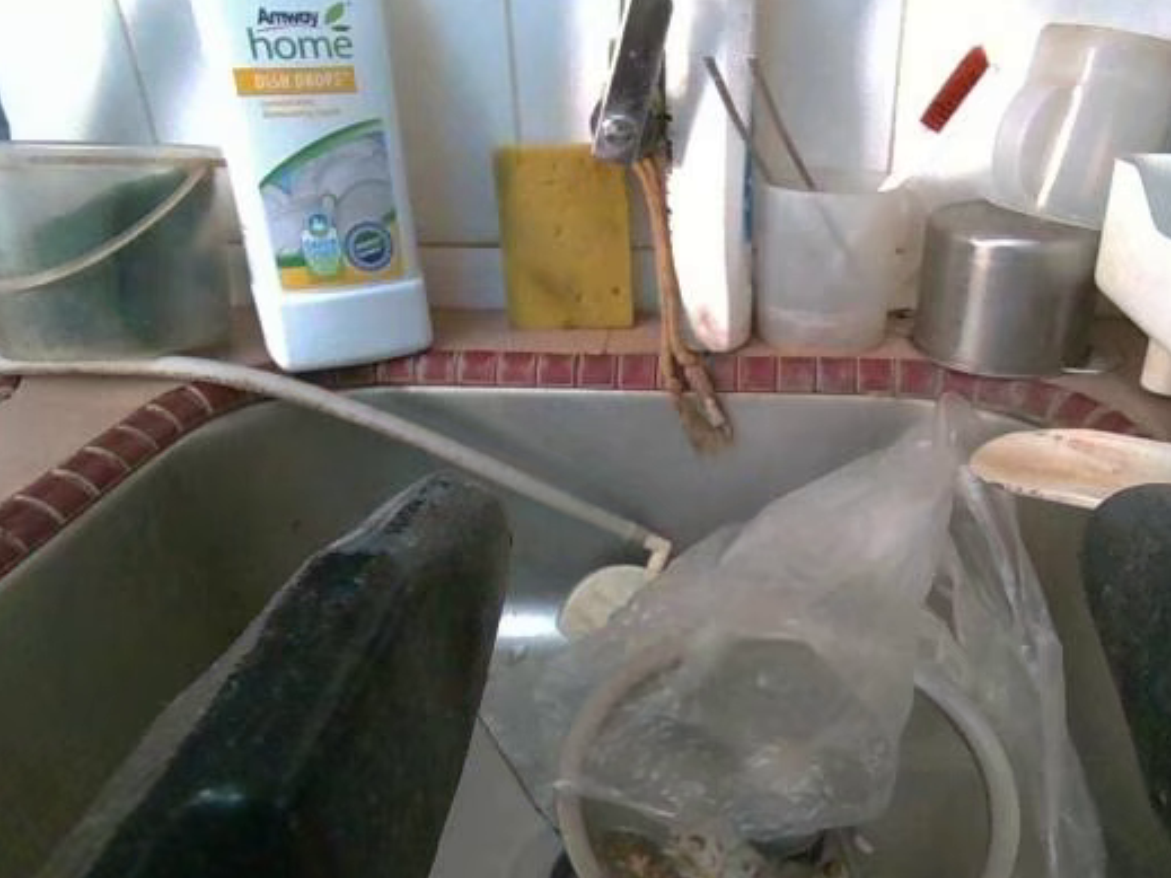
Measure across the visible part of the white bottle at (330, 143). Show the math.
True size ≈ 6.9 cm
Opposite edges: (226, 159), (398, 134)
Size in the image = sqrt((398 - 226)^2 + (159 - 134)^2) = 174 px
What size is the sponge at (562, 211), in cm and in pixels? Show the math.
True size ≈ 8.7 cm
Opposite edges: (559, 148), (570, 329)
Size in the image = sqrt((570 - 559)^2 + (329 - 148)^2) = 181 px
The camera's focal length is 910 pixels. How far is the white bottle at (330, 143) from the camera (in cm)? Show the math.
Depth = focal length * true size / size in the image = 910 * 6.9 / 174 = 36.1 cm
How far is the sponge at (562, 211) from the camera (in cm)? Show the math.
Depth = focal length * true size / size in the image = 910 * 8.7 / 181 = 43.7 cm
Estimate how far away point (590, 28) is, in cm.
43.3
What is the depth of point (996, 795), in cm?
32.4
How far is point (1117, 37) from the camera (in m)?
0.40
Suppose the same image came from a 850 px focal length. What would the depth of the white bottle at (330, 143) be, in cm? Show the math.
Depth = focal length * true size / size in the image = 850 * 6.9 / 174 = 33.7 cm
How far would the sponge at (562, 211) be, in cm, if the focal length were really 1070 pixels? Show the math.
Depth = focal length * true size / size in the image = 1070 * 8.7 / 181 = 51.4 cm
